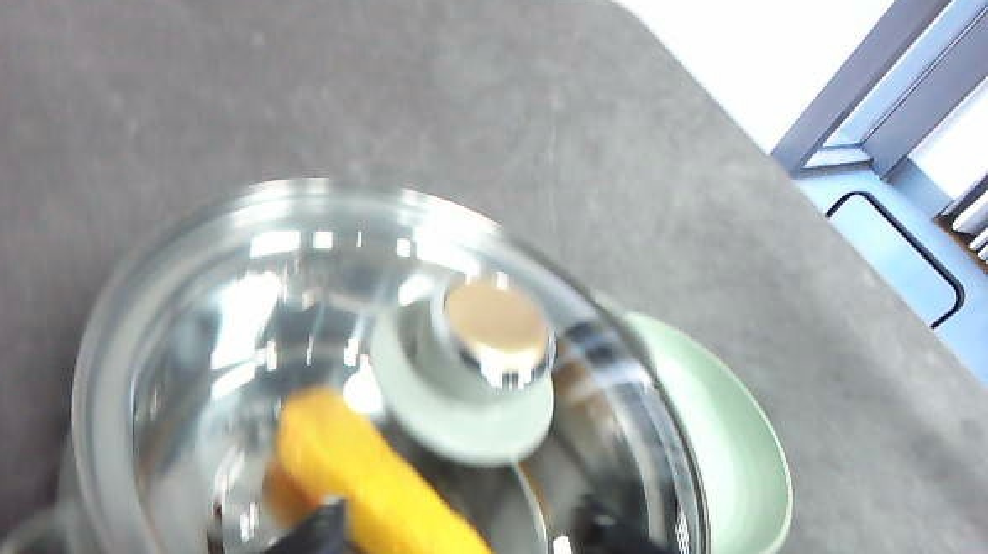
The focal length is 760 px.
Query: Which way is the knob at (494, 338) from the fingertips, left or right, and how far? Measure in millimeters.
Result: right by 10 mm
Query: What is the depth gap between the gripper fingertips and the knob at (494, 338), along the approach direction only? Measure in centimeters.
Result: 11.9 cm
